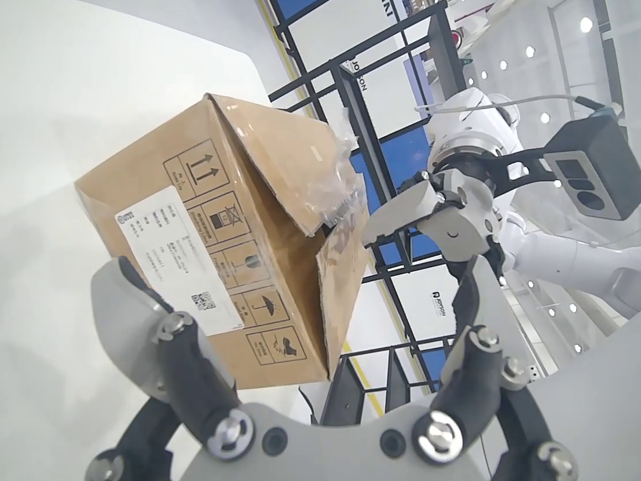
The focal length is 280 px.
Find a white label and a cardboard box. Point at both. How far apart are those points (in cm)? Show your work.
White label: pixel (164, 240), depth ≈ 21.8 cm
Cardboard box: pixel (213, 200), depth ≈ 19.6 cm
Gap across the image ≈ 5.7 cm
Depth gap = 21.8 - 19.6 = 2.2 cm
Total distance = √(gap across the image² + depth gap²) = √(5.7² + 2.2²) = 6.1 cm
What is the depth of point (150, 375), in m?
0.079
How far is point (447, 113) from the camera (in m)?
0.303
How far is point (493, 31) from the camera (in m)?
4.327
